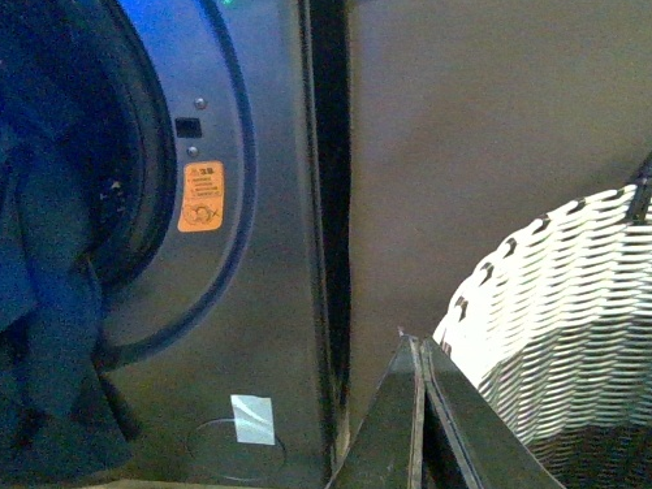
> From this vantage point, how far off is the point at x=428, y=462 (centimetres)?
8.8 centimetres.
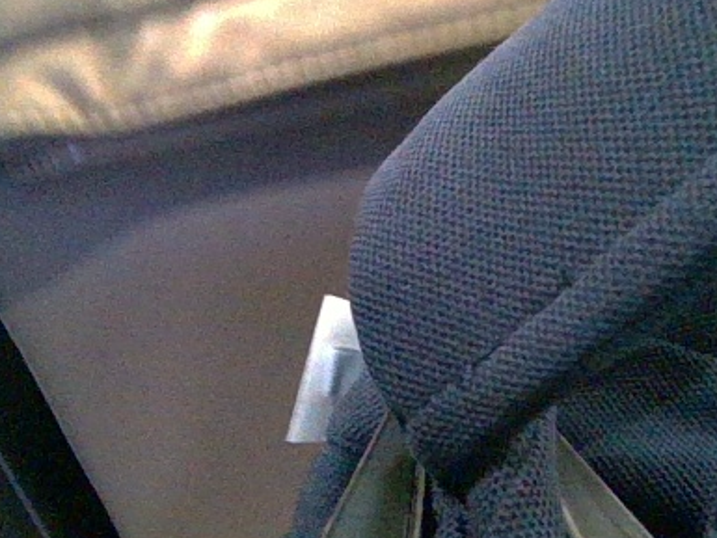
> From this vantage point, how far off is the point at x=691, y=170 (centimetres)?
6.0 centimetres.
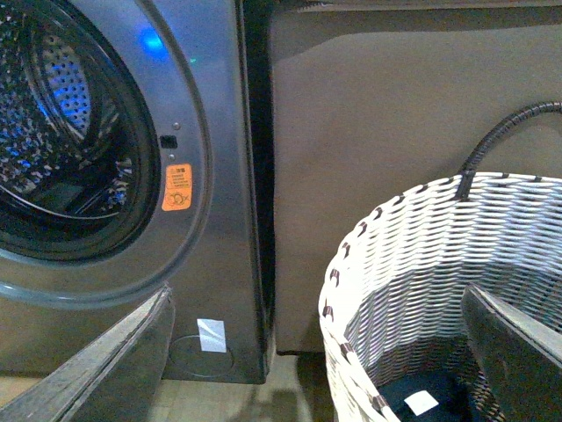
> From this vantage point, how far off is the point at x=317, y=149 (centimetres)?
39.5 centimetres.
